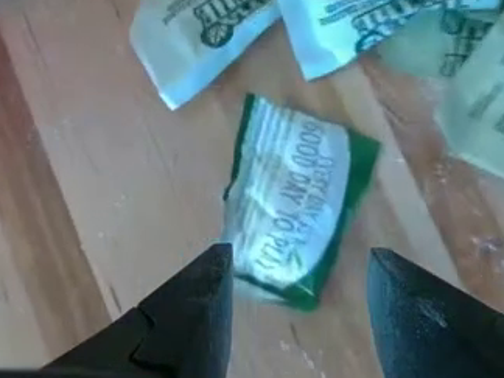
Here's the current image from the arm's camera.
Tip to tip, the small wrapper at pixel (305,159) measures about 4.7 centimetres.
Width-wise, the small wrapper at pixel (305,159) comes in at 3.2 centimetres.
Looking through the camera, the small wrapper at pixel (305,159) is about 13.3 centimetres away.
